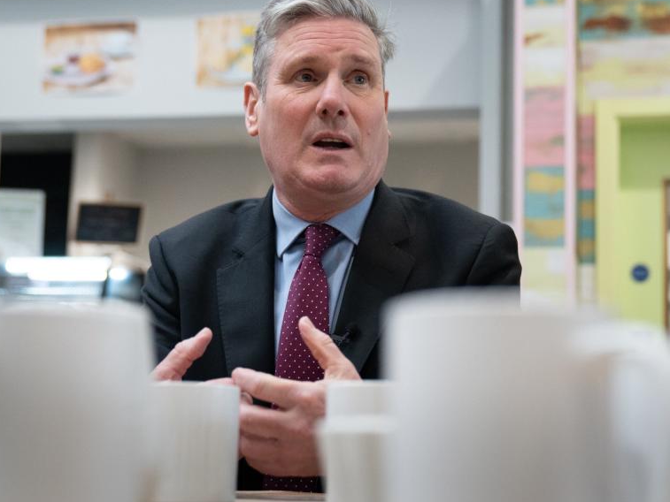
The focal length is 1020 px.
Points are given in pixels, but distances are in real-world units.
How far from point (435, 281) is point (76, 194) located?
6353mm

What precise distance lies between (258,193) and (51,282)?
3756 mm

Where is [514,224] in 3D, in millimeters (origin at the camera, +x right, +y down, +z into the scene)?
(692, -104, 3938)

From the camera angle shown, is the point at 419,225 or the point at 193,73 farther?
the point at 193,73

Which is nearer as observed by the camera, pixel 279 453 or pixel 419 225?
pixel 279 453

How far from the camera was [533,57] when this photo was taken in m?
4.02

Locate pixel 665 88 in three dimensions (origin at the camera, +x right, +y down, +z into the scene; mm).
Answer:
(1364, -671, 4225)

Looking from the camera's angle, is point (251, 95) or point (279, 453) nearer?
point (279, 453)

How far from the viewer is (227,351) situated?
1.62 meters

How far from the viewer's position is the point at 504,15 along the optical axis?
14.9 ft

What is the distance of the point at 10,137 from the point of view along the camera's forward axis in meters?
8.09

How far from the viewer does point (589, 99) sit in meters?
4.31

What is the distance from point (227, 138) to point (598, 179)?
14.8 feet

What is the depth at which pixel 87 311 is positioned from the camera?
53 centimetres

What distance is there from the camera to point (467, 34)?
459 cm

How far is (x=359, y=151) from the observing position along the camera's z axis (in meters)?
1.77

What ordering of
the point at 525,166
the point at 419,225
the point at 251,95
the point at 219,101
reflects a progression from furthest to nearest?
the point at 219,101 > the point at 525,166 > the point at 251,95 > the point at 419,225

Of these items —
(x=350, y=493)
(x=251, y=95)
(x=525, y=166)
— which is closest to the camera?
(x=350, y=493)

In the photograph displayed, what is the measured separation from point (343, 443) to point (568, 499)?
0.17 meters

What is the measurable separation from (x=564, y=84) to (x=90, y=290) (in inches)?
89.8

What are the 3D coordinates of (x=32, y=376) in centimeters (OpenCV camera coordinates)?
(-15, 6, 52)

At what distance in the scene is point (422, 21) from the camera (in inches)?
182

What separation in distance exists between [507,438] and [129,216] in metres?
4.74
